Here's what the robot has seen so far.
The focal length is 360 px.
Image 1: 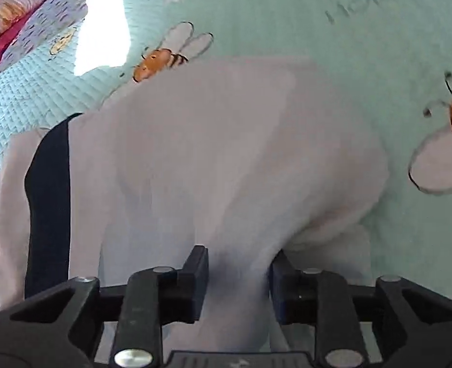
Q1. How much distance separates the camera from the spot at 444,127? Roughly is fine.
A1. about 23cm

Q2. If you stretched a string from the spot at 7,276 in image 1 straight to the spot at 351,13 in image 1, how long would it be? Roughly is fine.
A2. about 43cm

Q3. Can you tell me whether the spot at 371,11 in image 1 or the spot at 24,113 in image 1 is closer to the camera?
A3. the spot at 371,11 in image 1

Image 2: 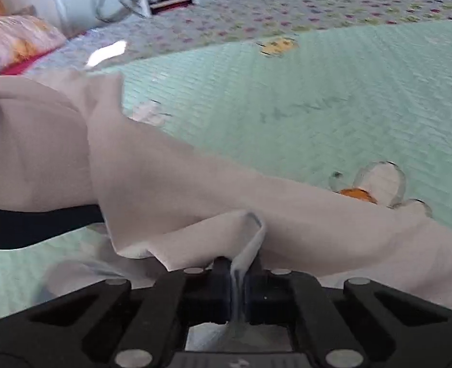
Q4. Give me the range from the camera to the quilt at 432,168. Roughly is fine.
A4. about 30cm

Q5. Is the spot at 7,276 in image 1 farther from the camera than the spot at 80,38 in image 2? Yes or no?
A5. no

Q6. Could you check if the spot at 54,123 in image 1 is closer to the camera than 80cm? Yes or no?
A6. yes

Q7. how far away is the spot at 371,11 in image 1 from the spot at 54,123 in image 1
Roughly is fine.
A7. about 47cm

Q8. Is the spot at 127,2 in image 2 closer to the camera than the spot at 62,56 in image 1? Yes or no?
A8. no

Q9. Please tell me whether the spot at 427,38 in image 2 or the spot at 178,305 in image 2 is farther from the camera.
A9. the spot at 427,38 in image 2

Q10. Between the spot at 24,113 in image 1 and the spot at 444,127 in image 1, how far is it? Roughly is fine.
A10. about 67cm

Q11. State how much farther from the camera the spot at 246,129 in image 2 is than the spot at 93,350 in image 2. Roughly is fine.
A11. about 37cm

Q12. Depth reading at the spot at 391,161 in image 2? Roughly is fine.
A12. about 32cm

